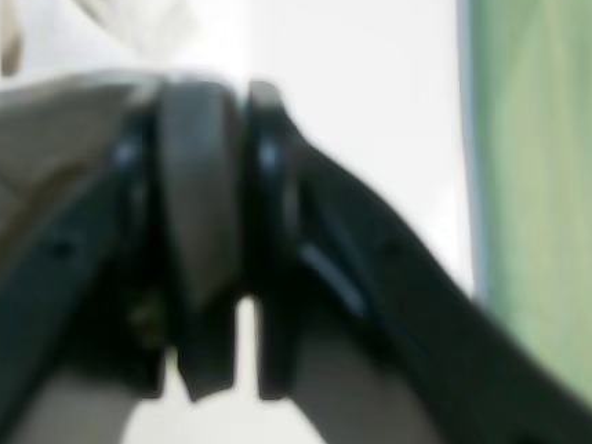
Operator: checking depth order, point [573, 54] or point [467, 144] nearer the camera?
Robot: point [467, 144]
Operator: Quick check: how far is point [36, 393] from point [407, 310]? [inches] Number only.
Robot: 1.4
Operator: Point [407, 310] and point [218, 253]: how much farther off is the second one? [inches] Number only.
Robot: 0.9
Operator: camera to point [504, 425] distance pls
[inches] Number only.
Robot: 2.5
Operator: Which would the camera see as farther away: point [36, 393] or point [204, 344]?
Robot: point [204, 344]
Operator: How far are point [504, 425] and point [218, 253] from each other? [inches] Number only.
Robot: 1.8
Operator: For the log: distance between point [204, 344] and point [467, 144]? [inches] Number only.
Robot: 8.2
